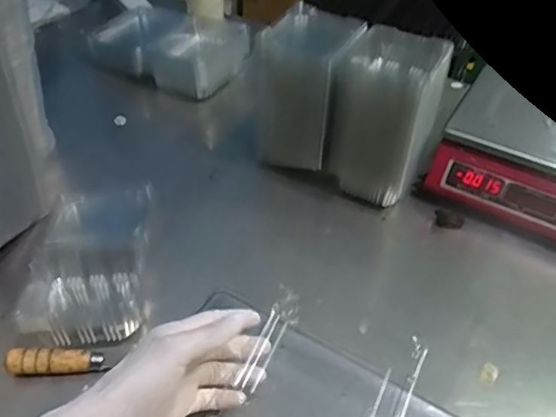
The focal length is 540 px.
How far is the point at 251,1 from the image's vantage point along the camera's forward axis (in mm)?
1961

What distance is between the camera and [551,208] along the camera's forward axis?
2.339 feet

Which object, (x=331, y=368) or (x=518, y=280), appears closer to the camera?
(x=331, y=368)

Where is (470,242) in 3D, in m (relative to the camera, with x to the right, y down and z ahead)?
(0.265, 0.047, 0.744)

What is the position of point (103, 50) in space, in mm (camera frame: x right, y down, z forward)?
(-327, -296, 1016)

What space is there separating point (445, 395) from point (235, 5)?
66.98 inches

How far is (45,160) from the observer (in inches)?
32.36

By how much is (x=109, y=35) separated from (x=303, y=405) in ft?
2.758

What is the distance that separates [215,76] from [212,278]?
46.4cm

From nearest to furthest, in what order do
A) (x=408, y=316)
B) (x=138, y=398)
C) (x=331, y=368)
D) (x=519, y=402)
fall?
1. (x=138, y=398)
2. (x=331, y=368)
3. (x=519, y=402)
4. (x=408, y=316)

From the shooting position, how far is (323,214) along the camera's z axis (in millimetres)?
771

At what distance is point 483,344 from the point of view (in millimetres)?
613

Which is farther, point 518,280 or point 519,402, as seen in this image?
point 518,280

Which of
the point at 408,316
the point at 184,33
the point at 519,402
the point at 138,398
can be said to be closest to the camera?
the point at 138,398

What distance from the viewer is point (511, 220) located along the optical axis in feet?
2.445

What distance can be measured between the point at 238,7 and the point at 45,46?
934mm

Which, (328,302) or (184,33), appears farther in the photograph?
(184,33)

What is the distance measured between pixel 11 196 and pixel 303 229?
36.9cm

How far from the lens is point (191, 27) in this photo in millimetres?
1038

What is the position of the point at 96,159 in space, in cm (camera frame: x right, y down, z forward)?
(-29.1, -7.8, 86.9)

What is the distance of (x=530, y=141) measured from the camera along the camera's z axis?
2.368ft

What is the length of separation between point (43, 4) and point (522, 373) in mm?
1084

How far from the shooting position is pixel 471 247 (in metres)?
0.737
